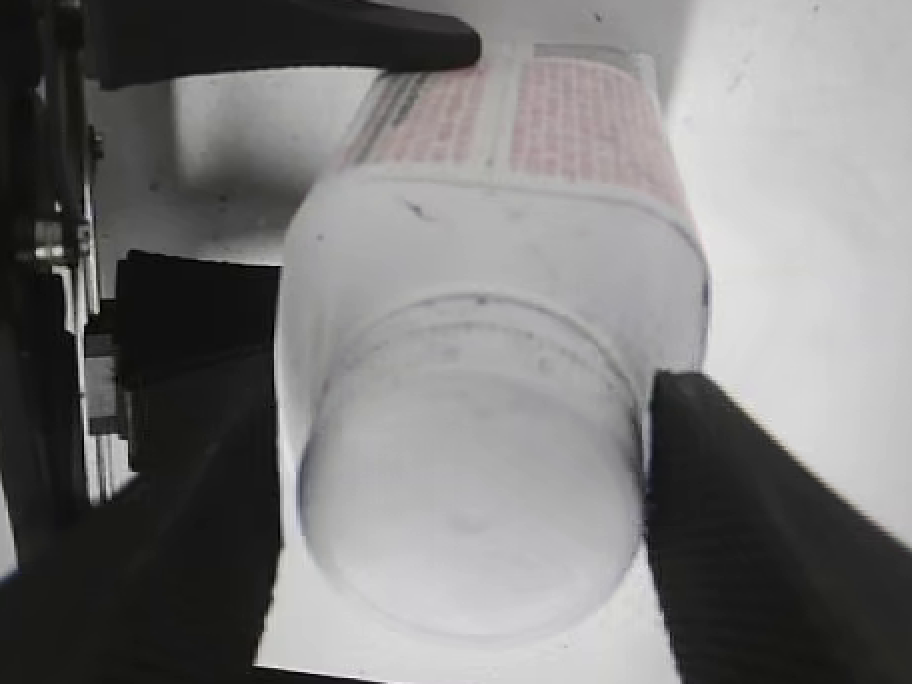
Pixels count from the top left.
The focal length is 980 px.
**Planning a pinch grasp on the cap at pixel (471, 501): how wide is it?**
roughly 3.7 cm

